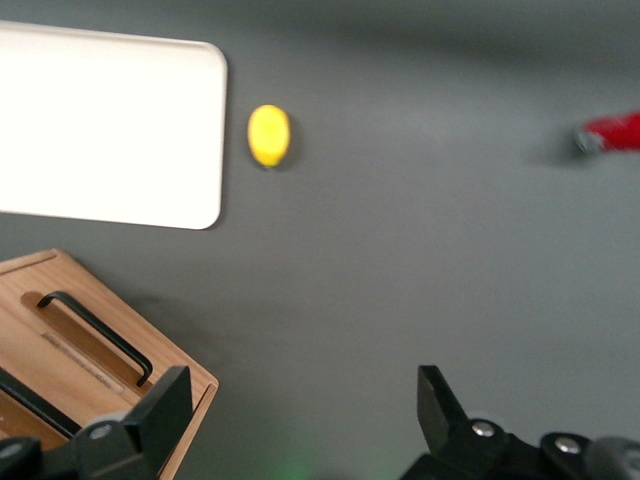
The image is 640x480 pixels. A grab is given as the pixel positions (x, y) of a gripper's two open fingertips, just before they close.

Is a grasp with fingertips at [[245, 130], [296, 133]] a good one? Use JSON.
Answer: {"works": true}

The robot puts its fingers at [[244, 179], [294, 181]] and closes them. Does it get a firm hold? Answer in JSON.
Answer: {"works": false, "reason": "misses"}

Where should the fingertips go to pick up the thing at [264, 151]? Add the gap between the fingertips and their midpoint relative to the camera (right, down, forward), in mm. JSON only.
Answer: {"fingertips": [[246, 137], [296, 138]], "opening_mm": 74, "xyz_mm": [-79, -151, 567]}

